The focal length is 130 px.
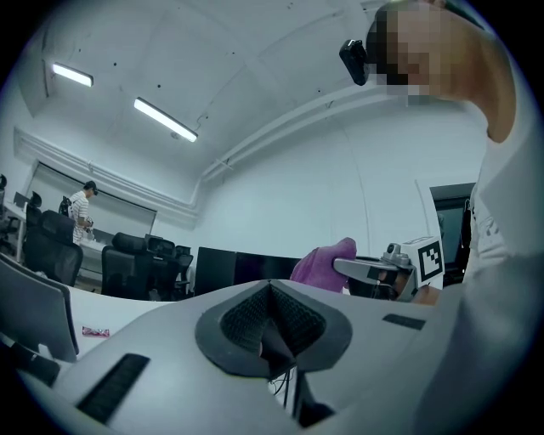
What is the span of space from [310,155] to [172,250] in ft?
6.742

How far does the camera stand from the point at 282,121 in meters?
1.424

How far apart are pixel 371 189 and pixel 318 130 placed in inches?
47.97

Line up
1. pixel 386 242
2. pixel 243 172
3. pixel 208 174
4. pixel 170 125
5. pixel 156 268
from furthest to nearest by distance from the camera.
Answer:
pixel 208 174 > pixel 243 172 > pixel 170 125 > pixel 156 268 > pixel 386 242

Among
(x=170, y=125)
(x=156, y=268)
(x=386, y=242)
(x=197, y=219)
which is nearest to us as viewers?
(x=386, y=242)

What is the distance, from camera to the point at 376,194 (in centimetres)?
96.9

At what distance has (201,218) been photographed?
3.156m

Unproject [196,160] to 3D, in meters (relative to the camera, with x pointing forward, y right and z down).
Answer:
(2.912, -1.898, -1.500)

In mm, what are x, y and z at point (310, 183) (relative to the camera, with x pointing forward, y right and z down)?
(1469, 487, -406)

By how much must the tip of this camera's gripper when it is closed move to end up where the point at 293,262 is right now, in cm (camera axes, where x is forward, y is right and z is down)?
(22.9, 5.7, 7.2)

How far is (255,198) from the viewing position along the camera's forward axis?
6.669ft

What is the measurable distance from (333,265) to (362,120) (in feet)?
6.575

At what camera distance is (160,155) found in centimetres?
235.5

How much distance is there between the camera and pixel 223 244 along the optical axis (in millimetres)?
2217

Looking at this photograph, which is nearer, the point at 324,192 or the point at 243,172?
the point at 324,192

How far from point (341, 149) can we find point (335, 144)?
0.130 meters

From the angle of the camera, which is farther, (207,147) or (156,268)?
(207,147)

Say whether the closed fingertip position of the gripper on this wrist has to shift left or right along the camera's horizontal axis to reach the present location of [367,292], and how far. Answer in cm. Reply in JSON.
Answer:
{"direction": "right", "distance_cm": 16.2}

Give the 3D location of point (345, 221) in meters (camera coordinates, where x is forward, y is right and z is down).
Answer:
(1.104, 0.710, 0.034)

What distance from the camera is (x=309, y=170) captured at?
153.0 cm

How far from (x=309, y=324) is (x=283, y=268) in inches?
9.67

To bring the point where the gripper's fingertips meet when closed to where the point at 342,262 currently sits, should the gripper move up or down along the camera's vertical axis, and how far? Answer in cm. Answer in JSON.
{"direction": "down", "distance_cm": 2.2}

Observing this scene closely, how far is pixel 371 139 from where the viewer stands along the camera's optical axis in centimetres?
109.9

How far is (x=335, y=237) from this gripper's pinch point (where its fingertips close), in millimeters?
1193

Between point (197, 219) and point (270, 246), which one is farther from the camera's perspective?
point (197, 219)

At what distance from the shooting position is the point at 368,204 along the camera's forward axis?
1.004m

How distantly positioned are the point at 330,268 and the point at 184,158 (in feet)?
12.731
